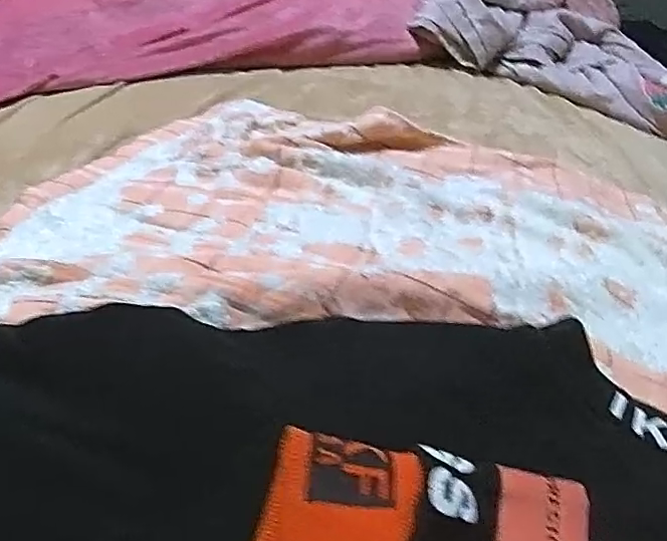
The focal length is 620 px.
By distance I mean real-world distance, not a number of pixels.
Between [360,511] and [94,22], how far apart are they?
732mm

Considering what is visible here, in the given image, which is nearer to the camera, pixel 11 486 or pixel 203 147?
pixel 11 486

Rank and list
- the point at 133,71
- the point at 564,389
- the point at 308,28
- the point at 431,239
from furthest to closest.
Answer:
1. the point at 308,28
2. the point at 133,71
3. the point at 431,239
4. the point at 564,389

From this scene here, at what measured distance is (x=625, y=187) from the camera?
586 millimetres

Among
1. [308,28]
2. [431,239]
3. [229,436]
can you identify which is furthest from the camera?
[308,28]

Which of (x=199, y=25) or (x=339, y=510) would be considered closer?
(x=339, y=510)

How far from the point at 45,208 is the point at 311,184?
0.182m

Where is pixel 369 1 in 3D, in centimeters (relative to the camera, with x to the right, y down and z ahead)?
(7.8, -40.8, 87.8)

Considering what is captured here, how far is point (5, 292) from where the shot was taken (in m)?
0.293

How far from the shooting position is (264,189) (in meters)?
0.427

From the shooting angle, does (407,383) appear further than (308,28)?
No

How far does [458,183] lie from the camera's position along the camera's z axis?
1.578 ft

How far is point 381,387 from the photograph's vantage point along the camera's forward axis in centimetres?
24.8

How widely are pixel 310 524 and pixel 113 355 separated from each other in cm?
11.1

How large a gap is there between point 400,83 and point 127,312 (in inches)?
23.79

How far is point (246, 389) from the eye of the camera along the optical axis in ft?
0.789

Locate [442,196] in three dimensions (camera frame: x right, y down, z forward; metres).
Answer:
(0.080, -0.056, 0.444)

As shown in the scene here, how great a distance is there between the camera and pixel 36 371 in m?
0.233

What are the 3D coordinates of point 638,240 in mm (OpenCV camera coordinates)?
(246, -37, 452)

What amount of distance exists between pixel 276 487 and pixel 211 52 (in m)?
0.658

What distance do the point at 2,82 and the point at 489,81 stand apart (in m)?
0.649

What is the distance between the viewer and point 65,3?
28.43 inches

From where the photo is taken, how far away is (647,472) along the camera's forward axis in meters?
0.240
